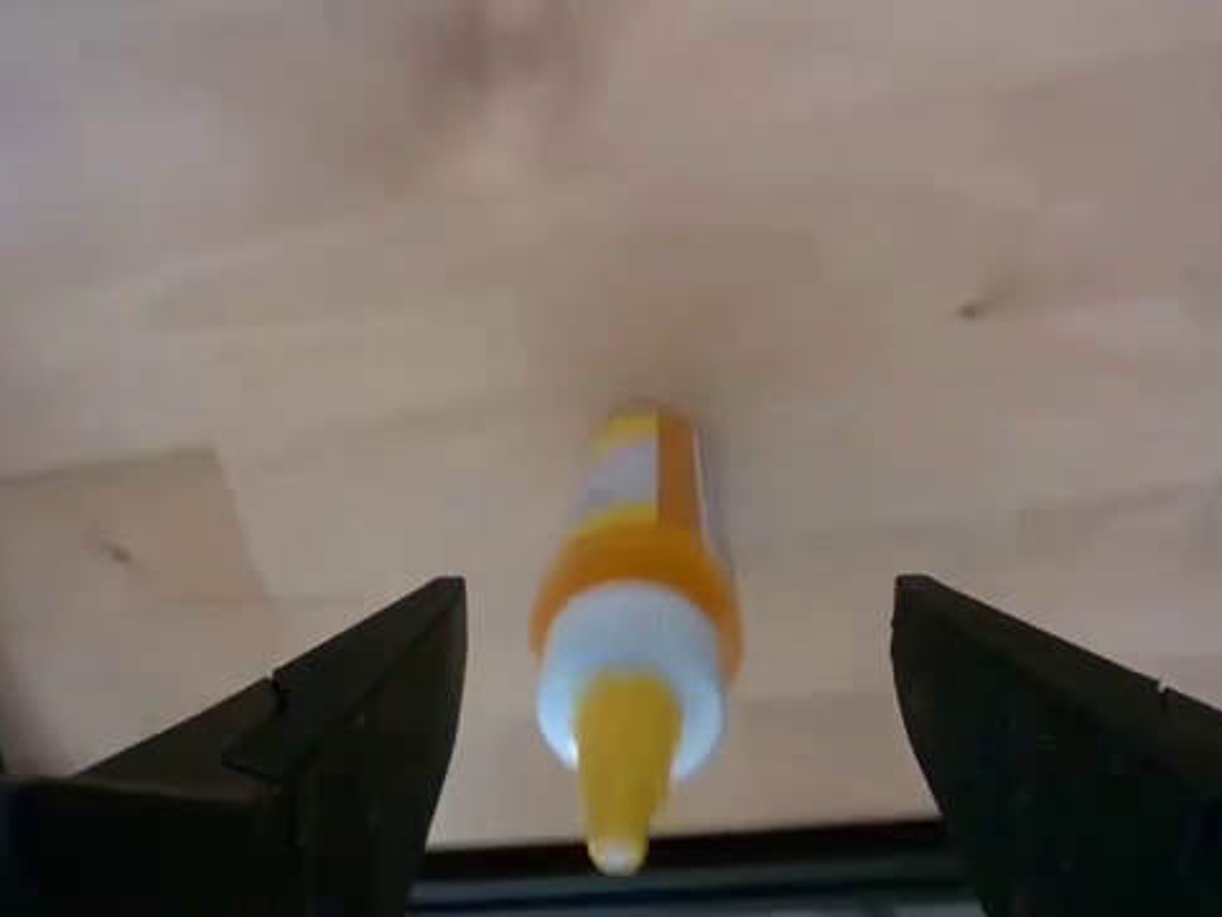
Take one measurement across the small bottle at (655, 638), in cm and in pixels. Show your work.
Physical size ≈ 3.3 cm
Edge pixels: (537, 650), (739, 631)
Size in the image = √((739 − 537)² + (650 − 631)²) = 203 px
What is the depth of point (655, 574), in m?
0.129
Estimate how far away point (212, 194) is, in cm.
19.4
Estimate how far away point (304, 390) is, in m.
0.209
